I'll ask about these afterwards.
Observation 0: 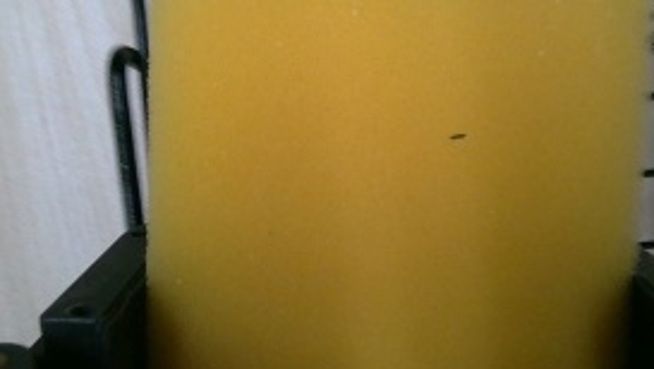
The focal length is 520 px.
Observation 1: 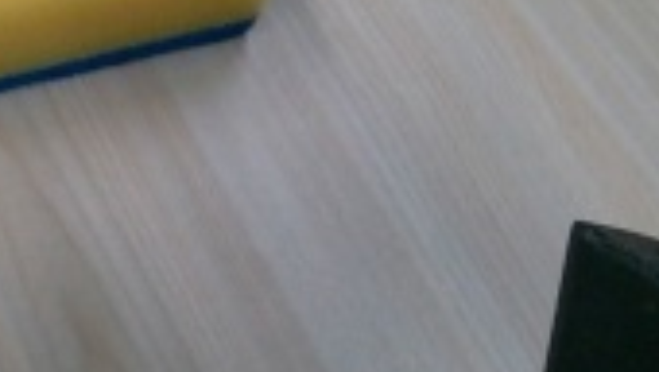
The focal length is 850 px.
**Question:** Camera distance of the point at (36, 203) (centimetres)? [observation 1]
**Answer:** Around 16.3 cm

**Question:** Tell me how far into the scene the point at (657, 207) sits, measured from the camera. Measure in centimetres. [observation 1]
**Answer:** Around 20.2 cm

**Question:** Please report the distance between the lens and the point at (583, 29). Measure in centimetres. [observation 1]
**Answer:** Around 21.0 cm

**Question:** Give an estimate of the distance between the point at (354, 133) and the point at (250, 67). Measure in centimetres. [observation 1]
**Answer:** Around 2.7 cm

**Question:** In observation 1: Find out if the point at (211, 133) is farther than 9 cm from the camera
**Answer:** Yes

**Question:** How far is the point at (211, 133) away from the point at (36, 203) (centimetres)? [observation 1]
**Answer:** Around 4.0 cm

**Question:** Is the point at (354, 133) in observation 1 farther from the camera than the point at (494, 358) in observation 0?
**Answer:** Yes

